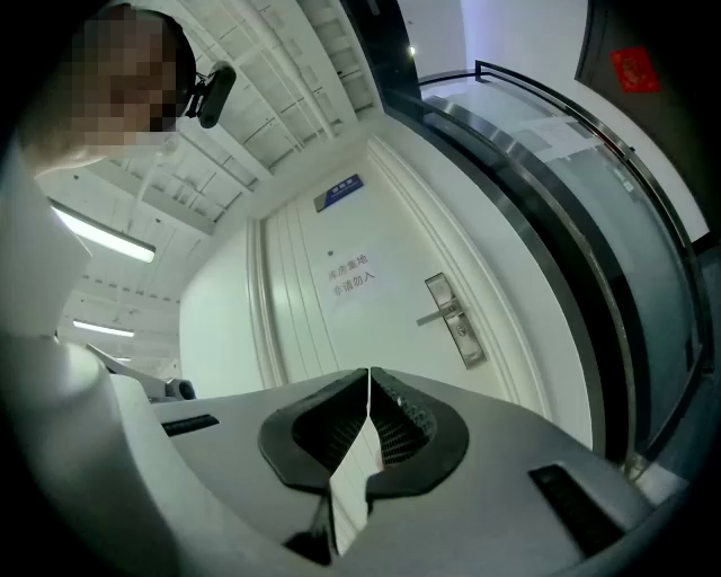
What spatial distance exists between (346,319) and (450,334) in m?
0.37

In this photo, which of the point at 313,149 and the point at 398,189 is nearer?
the point at 398,189

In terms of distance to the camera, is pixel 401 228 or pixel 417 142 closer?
pixel 401 228

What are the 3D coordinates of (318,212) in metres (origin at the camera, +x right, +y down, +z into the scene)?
(-0.226, -0.380, 0.816)

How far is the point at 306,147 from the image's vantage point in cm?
101.5

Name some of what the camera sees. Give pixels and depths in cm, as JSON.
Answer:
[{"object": "lock plate", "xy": [453, 320], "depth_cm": 50.6}]

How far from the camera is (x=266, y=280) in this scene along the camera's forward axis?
2.598 feet

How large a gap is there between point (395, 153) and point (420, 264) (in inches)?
23.40

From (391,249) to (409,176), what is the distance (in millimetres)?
354

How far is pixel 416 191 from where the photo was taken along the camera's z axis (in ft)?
2.06

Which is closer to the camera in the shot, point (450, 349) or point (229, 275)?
point (450, 349)

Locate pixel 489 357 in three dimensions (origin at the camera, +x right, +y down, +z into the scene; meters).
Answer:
(0.405, 0.228, 0.442)

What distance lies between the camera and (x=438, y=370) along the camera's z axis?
0.49 m

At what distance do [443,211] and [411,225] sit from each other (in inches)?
5.30

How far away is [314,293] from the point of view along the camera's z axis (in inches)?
27.45

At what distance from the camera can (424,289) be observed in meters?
0.57

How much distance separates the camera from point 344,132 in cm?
94.4

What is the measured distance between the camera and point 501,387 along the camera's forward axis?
0.41m
